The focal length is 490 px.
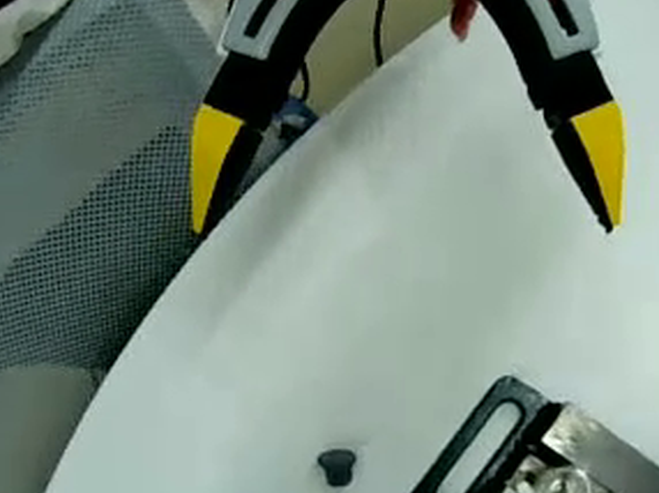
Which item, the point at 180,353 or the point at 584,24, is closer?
the point at 584,24

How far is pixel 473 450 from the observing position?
204 mm

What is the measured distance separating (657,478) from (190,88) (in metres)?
0.308

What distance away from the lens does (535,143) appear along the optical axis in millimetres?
267

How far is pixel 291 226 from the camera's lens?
28.0 cm

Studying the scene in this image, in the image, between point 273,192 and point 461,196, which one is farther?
point 273,192

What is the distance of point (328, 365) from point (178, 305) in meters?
0.101

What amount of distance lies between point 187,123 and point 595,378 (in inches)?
10.73

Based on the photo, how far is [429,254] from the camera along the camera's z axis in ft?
0.828

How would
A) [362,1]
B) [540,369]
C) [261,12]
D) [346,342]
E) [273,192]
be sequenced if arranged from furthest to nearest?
[362,1], [273,192], [346,342], [540,369], [261,12]

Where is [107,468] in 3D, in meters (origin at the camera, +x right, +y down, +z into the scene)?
(-0.143, 0.118, 0.251)

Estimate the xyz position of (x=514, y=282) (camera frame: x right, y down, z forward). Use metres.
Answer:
(0.094, 0.017, 0.235)

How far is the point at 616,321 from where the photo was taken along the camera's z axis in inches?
8.38

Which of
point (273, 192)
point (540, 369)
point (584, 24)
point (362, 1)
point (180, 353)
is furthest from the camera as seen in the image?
point (362, 1)

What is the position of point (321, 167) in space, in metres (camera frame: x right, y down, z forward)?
(-0.006, -0.047, 0.293)

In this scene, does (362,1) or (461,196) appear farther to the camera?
(362,1)

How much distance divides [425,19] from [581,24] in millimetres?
1392

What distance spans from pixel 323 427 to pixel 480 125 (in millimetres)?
193

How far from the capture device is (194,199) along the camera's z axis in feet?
0.620

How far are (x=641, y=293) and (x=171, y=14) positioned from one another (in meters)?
0.297

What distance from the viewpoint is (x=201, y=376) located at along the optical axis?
25.7 cm

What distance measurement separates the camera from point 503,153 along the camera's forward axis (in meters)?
0.269

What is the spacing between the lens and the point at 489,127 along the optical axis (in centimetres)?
27.8
